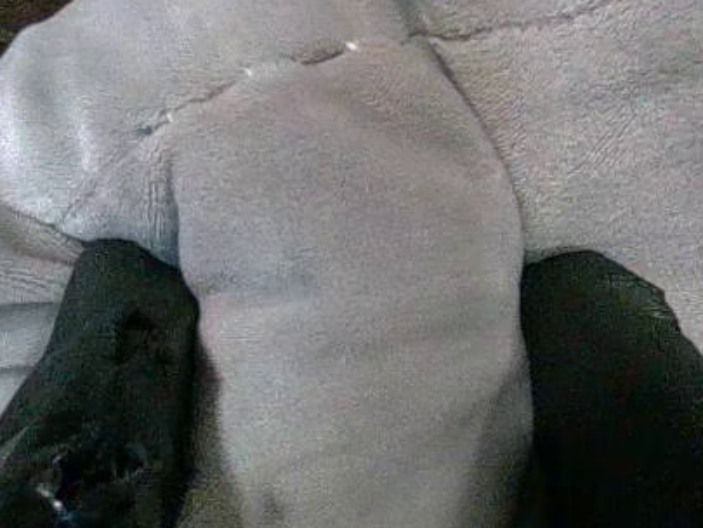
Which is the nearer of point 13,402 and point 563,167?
point 13,402

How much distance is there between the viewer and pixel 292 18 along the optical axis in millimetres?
81

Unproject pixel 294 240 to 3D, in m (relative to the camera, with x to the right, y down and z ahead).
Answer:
(-0.006, -0.003, 0.077)

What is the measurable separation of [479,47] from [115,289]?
0.051 metres

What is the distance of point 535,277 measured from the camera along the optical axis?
9.1 centimetres

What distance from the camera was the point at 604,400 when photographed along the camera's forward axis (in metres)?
0.075

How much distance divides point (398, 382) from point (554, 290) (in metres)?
0.024

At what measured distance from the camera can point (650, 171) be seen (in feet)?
0.298

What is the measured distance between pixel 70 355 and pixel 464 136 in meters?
0.050

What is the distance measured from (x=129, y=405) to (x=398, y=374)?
28mm

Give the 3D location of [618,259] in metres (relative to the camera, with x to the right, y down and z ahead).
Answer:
(0.035, -0.001, 0.094)

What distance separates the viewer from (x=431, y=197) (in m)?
0.081

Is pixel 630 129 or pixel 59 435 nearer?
pixel 59 435

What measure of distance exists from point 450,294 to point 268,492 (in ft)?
0.097

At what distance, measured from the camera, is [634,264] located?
0.312 feet

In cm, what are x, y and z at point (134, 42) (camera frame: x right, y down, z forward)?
(-2.7, -2.8, 8.6)

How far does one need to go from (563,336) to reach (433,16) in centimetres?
4.0

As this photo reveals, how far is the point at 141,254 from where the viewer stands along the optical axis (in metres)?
0.085

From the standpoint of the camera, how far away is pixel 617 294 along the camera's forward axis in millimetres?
84

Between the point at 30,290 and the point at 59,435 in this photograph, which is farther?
the point at 30,290

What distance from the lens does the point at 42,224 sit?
8.9 cm
